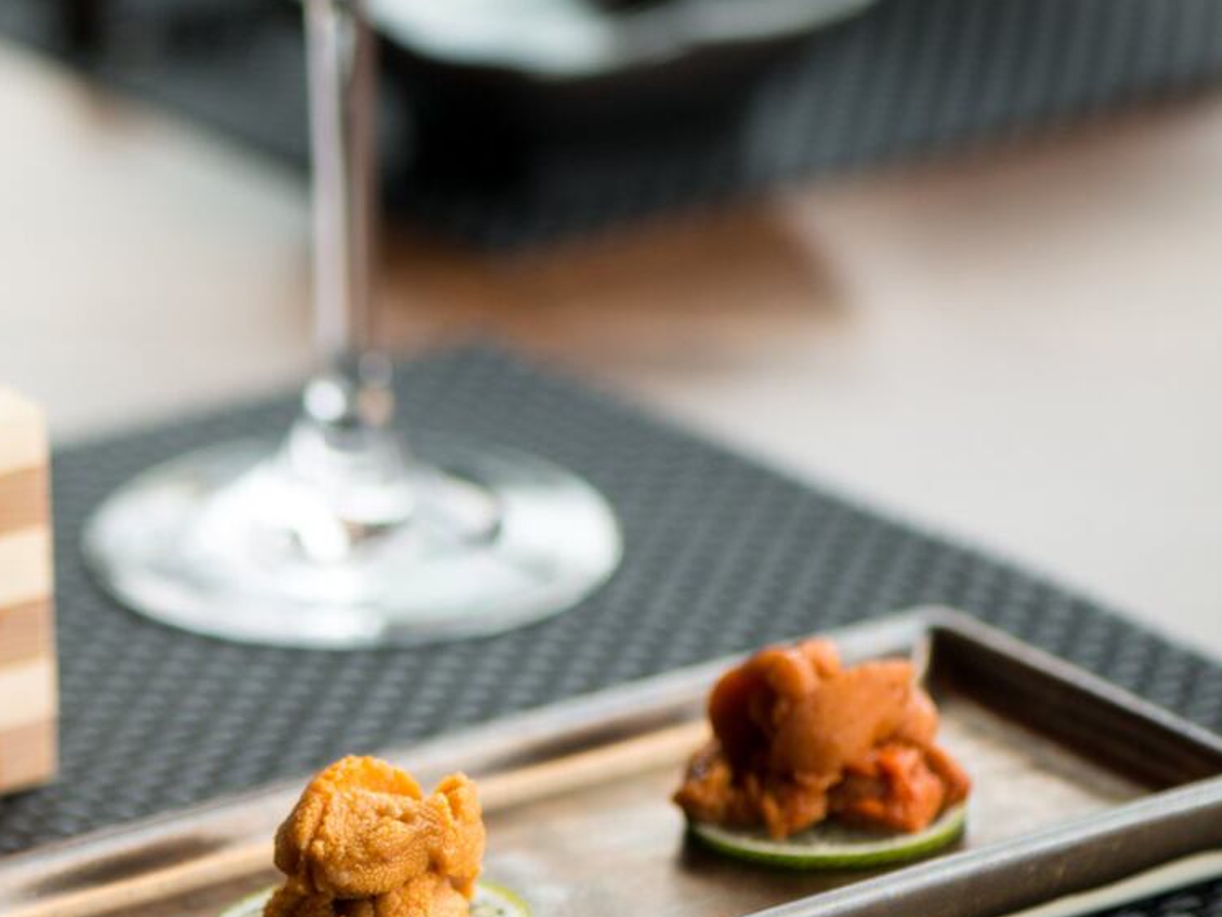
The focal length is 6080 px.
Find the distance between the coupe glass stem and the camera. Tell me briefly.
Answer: Roughly 93.6 centimeters.
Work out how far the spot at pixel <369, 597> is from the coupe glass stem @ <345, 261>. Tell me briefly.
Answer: Looks like 5.7 centimeters.
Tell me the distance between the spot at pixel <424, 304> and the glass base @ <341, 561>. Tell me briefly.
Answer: ~14.6 centimeters
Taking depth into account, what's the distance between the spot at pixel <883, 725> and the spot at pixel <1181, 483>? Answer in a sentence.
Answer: I'd say 19.8 centimeters.
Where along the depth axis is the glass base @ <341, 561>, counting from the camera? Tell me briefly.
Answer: Depth: 92.6 centimeters.
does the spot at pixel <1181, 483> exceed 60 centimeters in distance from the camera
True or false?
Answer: True.
